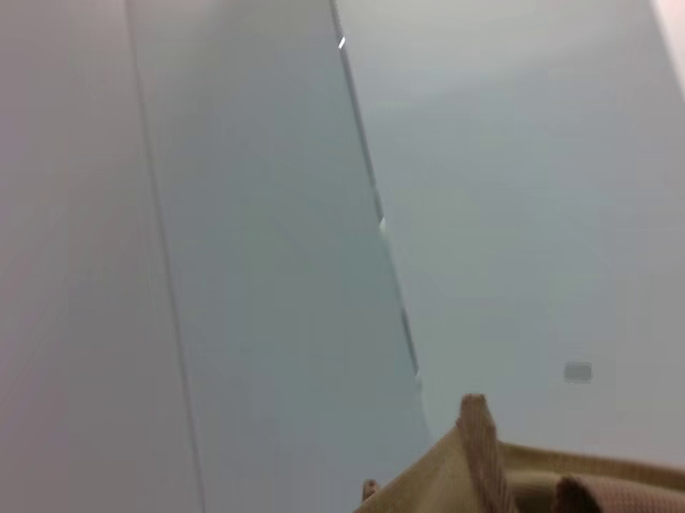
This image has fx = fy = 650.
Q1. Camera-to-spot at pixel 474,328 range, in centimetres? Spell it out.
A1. ninety-nine centimetres

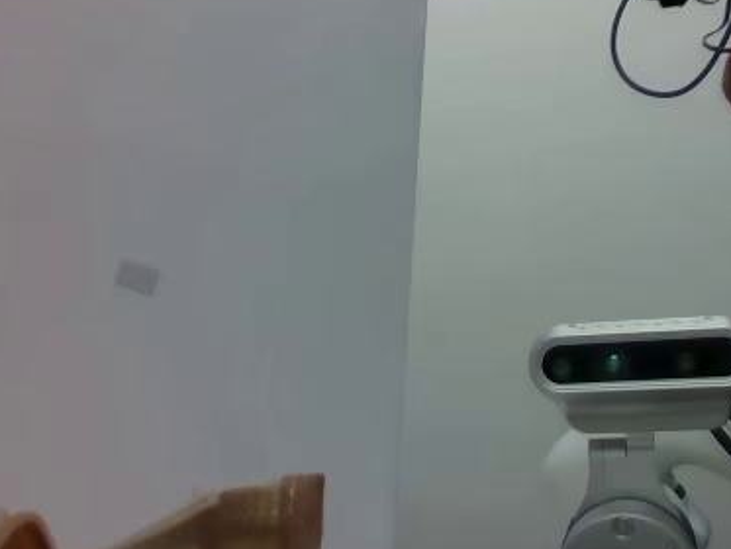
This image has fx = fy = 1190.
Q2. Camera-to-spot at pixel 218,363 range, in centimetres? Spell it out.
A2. one hundred three centimetres

